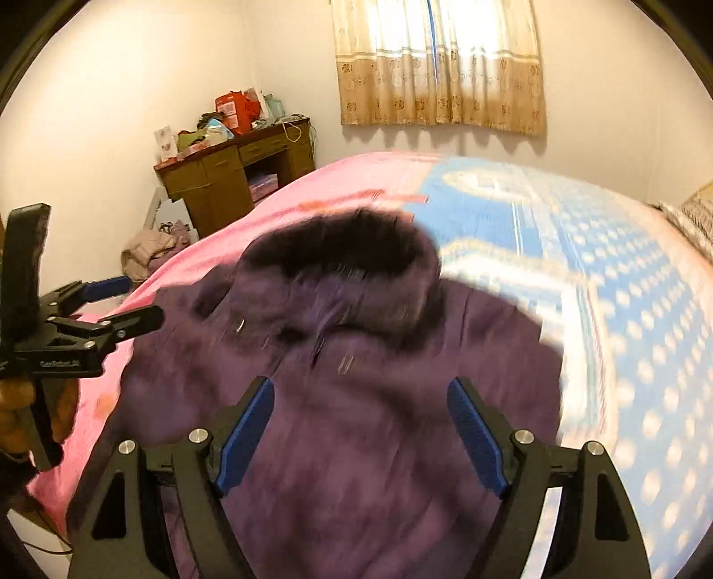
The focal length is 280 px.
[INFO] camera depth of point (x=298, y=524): 14.4 cm
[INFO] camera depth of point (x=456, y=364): 19.7 cm
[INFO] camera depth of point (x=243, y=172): 141.7 cm
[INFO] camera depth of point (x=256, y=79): 163.0 cm
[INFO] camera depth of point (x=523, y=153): 132.5 cm
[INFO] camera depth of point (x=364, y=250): 35.2 cm
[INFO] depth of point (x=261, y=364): 26.3 cm
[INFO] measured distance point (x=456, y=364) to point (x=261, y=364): 18.4 cm
